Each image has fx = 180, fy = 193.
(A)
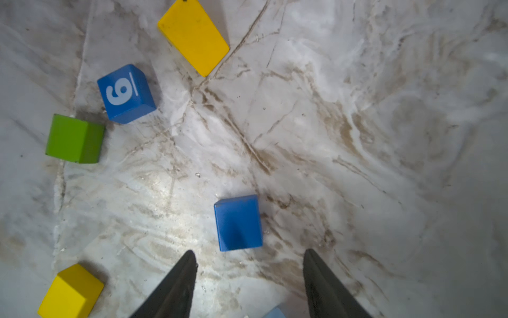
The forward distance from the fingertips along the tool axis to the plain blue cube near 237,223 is 1.0 inches.
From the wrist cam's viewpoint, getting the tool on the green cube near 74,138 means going up.
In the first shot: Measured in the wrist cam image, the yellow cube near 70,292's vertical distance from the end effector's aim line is 2.0 inches down.
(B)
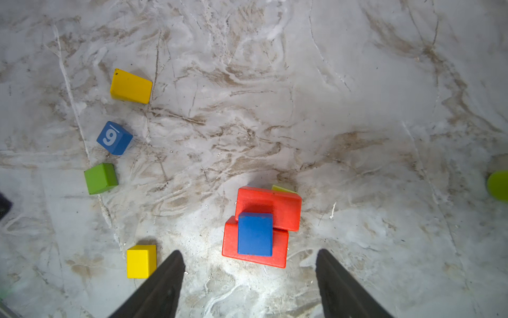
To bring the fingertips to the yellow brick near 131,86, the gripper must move 5.8 inches to the left, 2.4 inches up and 7.1 inches forward.
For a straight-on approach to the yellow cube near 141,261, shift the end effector 5.0 inches to the left and 4.3 inches down.
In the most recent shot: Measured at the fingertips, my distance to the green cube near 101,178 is 9.0 inches.
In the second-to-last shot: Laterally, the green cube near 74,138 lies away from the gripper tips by 5.0 inches to the left.
